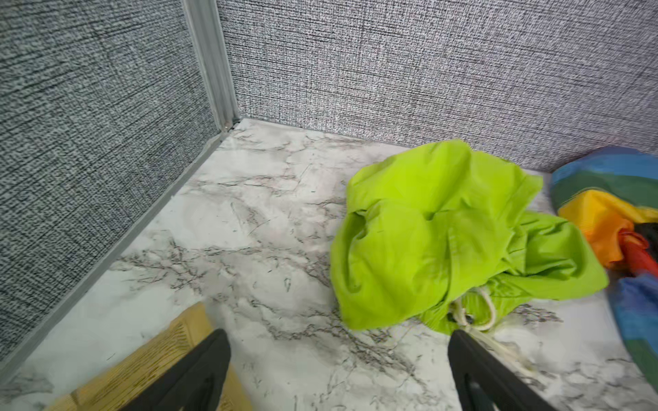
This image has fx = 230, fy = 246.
<question>Tell me the distance from the viewpoint to the drawstring. Tell me briefly.</question>
<answer>The depth is 24.3 centimetres.</answer>
<question>How far to the side of the end effector does the drawstring lie? Tell me briefly.</question>
<answer>Something like 16.3 centimetres right.</answer>
